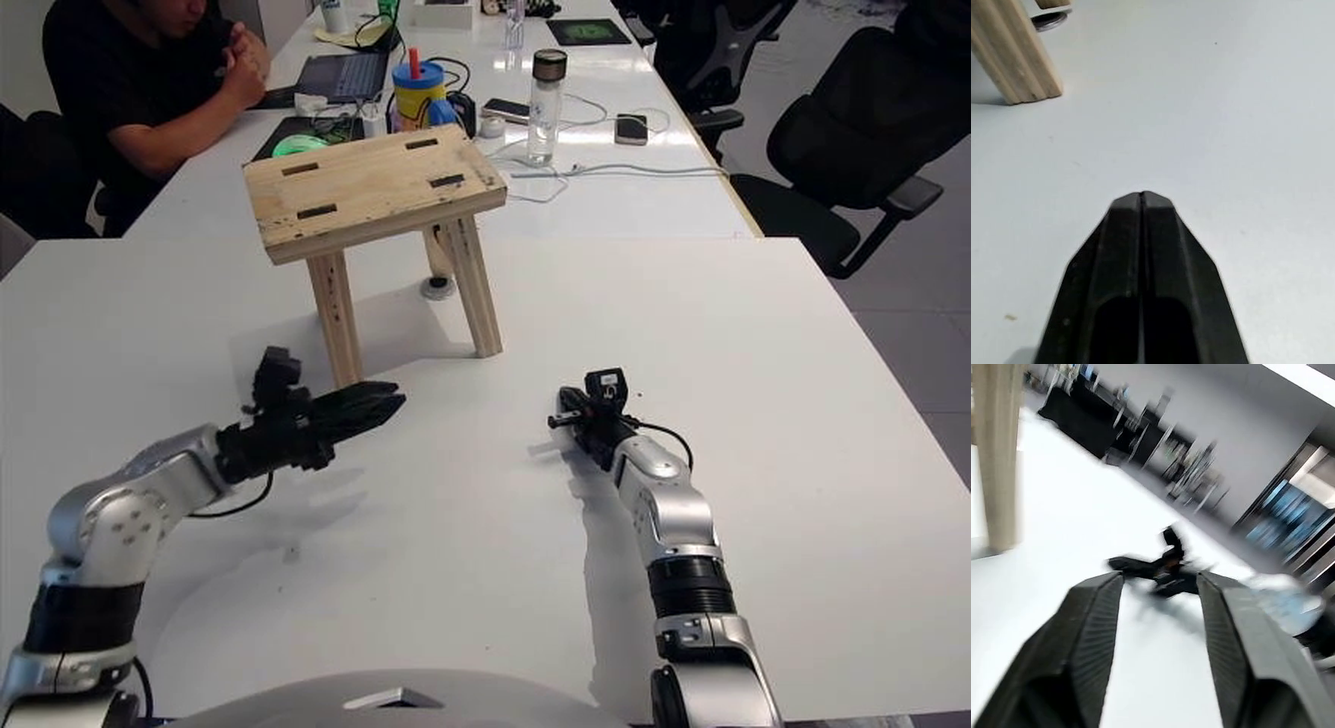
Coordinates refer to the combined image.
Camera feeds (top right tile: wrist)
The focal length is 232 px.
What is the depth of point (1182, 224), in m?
0.083
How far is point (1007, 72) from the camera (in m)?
0.150
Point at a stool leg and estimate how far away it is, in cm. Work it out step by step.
Location: (1008, 51)
Endpoints: (978, 60), (1032, 23)
Span in the image = √((1032 − 978)² + (60 − 23)²) = 65 px
True span ≈ 4.2 cm
Depth = focal length × true span / span in the image = 232 × 4.2 / 65 = 15.0 cm
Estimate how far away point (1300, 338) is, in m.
0.065
